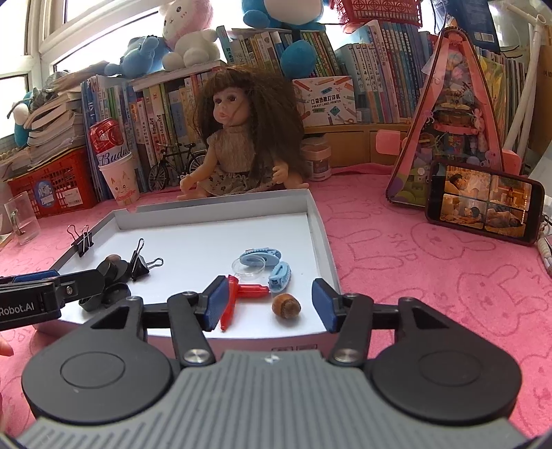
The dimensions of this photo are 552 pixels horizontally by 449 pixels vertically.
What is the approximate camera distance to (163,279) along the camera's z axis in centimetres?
24.2

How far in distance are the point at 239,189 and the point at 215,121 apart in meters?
0.13

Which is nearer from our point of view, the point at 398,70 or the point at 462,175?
the point at 462,175

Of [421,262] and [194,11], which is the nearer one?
[421,262]

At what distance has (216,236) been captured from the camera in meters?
0.31

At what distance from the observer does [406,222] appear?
0.29m

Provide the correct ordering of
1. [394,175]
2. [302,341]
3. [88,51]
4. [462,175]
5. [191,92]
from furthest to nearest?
1. [88,51]
2. [191,92]
3. [394,175]
4. [462,175]
5. [302,341]

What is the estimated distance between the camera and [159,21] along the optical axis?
518 mm

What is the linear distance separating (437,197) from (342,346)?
0.949 ft

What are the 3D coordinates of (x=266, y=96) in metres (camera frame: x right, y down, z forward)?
(-0.010, -0.186, 0.359)

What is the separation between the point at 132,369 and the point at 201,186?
15.59 inches

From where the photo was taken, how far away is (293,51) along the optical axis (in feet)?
1.38

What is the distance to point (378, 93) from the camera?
0.44 m

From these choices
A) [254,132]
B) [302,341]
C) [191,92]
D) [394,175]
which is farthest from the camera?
[191,92]

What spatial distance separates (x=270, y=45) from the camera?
0.46 meters

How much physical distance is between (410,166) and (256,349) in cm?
29.3

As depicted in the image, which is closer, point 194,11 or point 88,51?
point 194,11

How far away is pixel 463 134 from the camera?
255 mm

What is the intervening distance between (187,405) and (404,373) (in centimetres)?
4.7

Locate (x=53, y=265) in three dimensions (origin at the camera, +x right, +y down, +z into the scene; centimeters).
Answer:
(-25.6, 5.4, 21.6)

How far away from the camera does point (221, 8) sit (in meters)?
0.47

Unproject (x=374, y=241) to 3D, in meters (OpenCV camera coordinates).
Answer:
(0.112, 0.024, 0.267)

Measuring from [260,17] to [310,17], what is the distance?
126 mm
